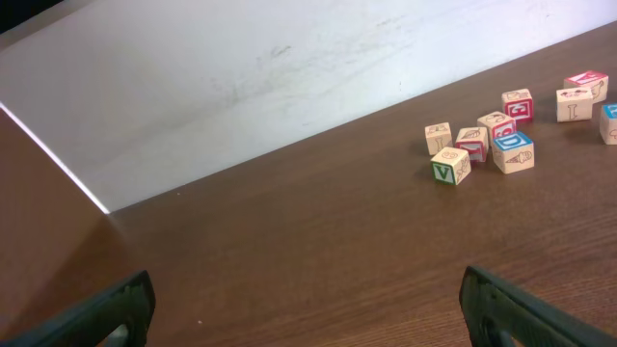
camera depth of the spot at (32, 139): 62.8 centimetres
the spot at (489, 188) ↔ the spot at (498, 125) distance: 8.8 centimetres
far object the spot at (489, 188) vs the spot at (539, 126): The spot at (539, 126)
